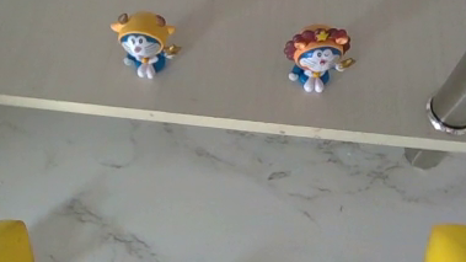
In image terms, is the needed movement of the yellow-orange figurine at <143, 42> to the left or to the right to align it with the gripper? right
Toward which side of the frame must the yellow-orange figurine at <143, 42> be moved to get to the red figurine at <317, 58>? Say left or right. right
Advancing 0.1 m: do the gripper fingertips stop short of the yellow-orange figurine at <143, 42>? Return a boolean. true
